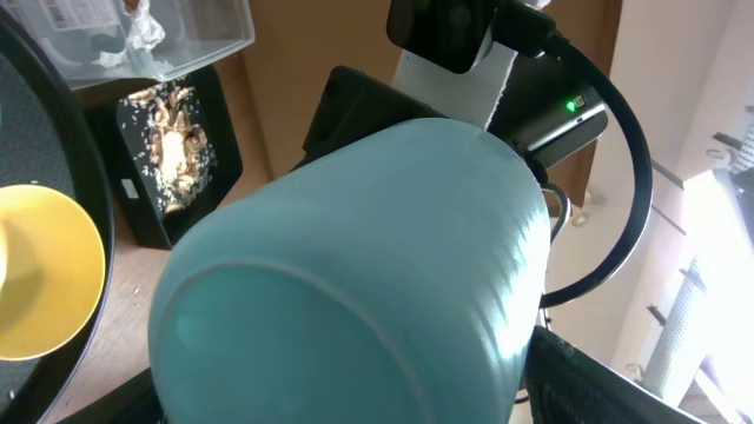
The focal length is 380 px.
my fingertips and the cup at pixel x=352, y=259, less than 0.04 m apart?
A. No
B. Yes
A
